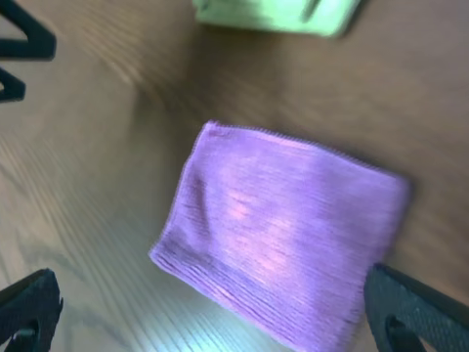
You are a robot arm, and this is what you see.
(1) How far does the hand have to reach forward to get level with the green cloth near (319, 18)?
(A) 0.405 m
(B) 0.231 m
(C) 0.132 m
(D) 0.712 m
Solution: B
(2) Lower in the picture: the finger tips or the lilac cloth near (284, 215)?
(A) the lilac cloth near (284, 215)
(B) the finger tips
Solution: B
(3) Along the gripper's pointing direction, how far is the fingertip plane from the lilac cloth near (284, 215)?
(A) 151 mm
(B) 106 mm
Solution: B
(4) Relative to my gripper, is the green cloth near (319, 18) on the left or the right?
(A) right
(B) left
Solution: A
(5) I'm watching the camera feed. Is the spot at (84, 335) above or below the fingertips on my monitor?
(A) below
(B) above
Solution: A
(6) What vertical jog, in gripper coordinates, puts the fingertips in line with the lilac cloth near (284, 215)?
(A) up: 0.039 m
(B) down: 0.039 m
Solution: B
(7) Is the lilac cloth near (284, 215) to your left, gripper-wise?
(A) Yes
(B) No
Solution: B
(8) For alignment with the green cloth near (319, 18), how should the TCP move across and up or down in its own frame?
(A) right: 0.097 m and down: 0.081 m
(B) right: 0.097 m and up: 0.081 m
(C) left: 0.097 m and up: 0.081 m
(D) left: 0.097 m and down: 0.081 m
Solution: B
